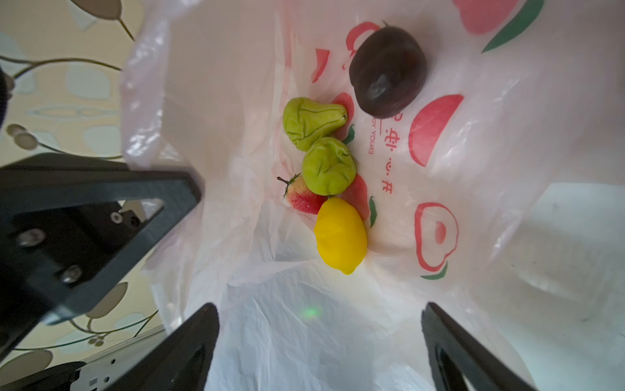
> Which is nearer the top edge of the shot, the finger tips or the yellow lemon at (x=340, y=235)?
the yellow lemon at (x=340, y=235)
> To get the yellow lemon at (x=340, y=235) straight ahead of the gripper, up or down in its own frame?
down
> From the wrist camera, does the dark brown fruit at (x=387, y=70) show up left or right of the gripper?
right
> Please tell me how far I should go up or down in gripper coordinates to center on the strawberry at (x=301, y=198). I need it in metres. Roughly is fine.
down: 0.05 metres
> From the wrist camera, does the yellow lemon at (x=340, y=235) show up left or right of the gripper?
right
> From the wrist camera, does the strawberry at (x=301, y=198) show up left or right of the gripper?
left
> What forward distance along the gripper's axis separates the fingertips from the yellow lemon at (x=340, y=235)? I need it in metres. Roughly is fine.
0.14 metres
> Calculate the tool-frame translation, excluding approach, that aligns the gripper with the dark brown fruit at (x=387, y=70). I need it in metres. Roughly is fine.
right: 0.05 metres, up: 0.09 metres
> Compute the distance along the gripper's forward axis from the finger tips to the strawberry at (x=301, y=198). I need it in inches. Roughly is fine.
8 inches
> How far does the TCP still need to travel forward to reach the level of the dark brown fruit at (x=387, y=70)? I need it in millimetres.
129 millimetres
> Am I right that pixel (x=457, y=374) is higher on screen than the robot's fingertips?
no
